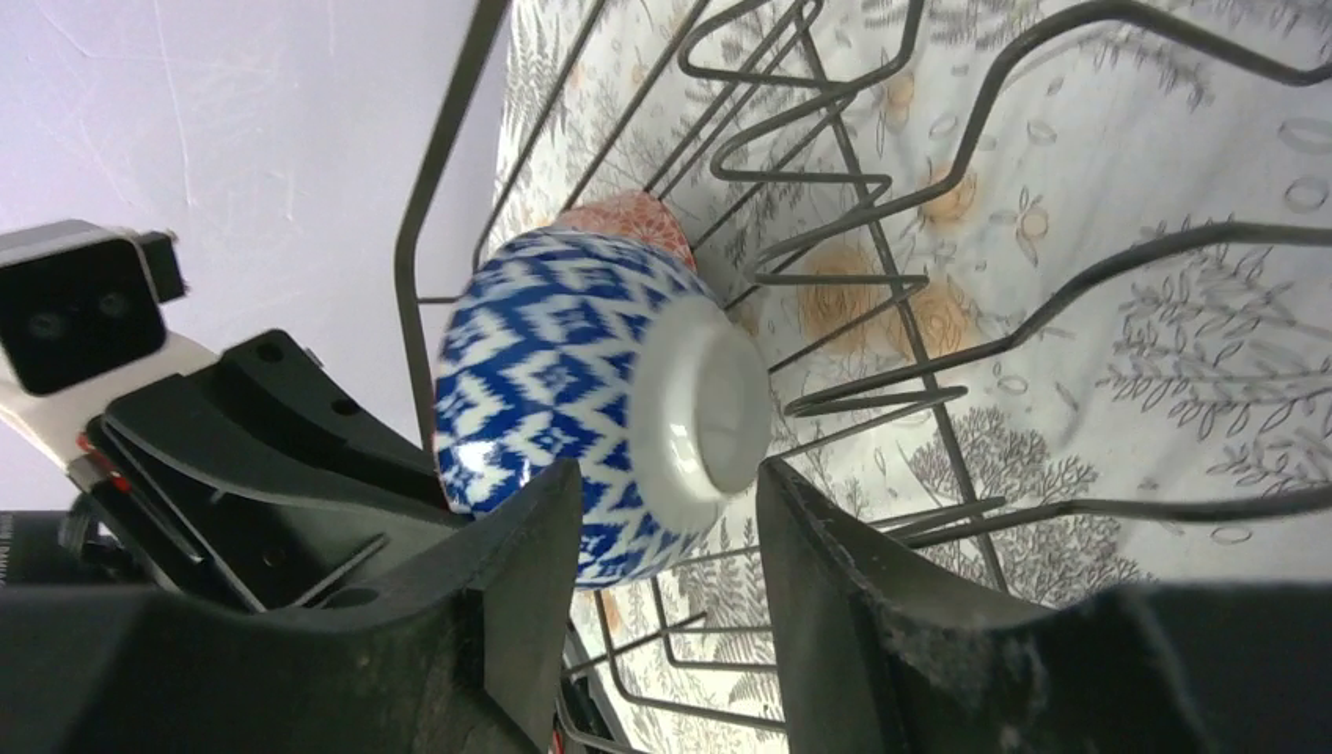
Q: For a two-finger grasp, how wide is the blue-and-white bowl? Tell me briefly.
A: I'd put it at 0.082 meters.
Q: How far away from the viewer does the blue-and-white bowl sit? Tell me briefly.
A: 0.152 meters.
